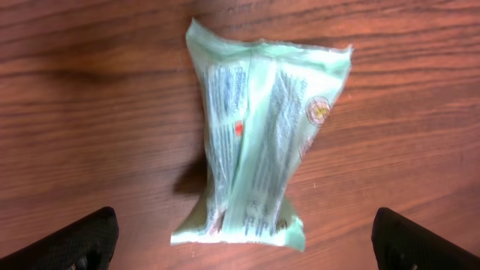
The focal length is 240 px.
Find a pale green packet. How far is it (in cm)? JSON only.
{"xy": [262, 127], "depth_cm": 11.5}
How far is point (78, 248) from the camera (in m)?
0.074
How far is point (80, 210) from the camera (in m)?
0.156
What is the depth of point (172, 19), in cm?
11.7
